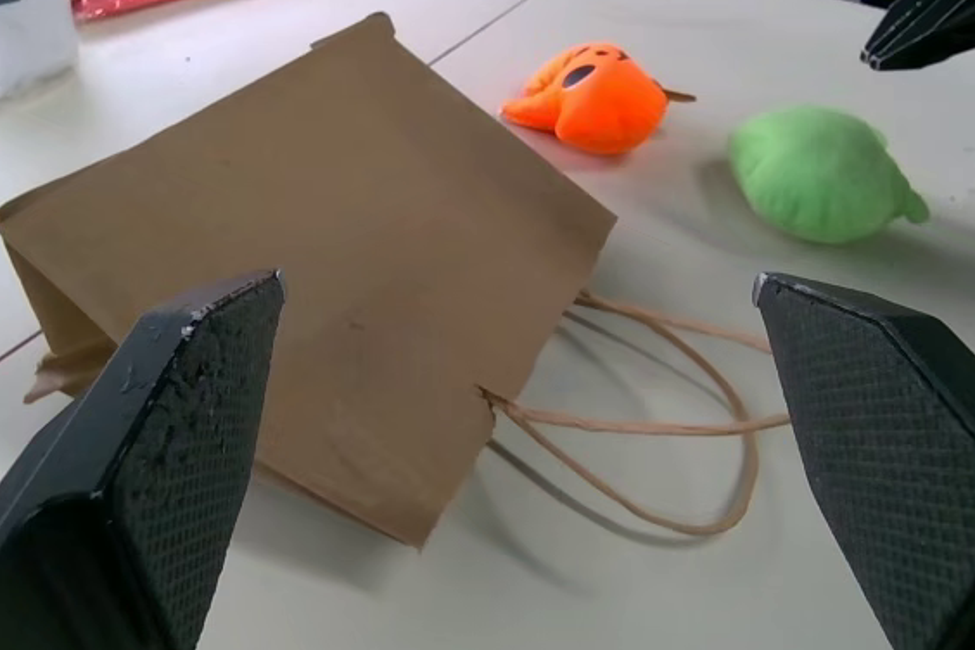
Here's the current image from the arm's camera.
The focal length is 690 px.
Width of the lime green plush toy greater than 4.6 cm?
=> yes
